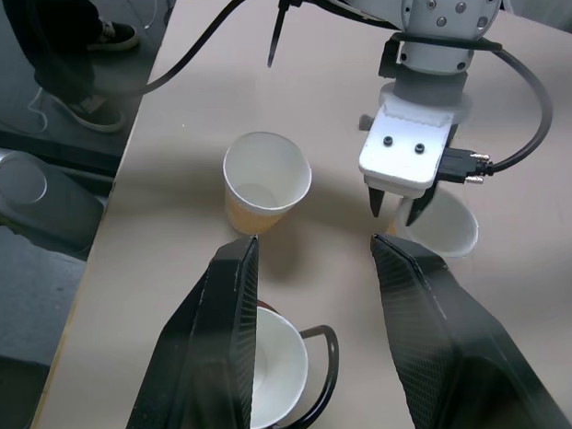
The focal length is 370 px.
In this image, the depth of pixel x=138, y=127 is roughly 36.9 centimetres.
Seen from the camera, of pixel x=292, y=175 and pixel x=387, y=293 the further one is pixel x=292, y=175.
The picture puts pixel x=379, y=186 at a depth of 24.2 centimetres.
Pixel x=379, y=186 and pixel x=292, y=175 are 9.8 centimetres apart.
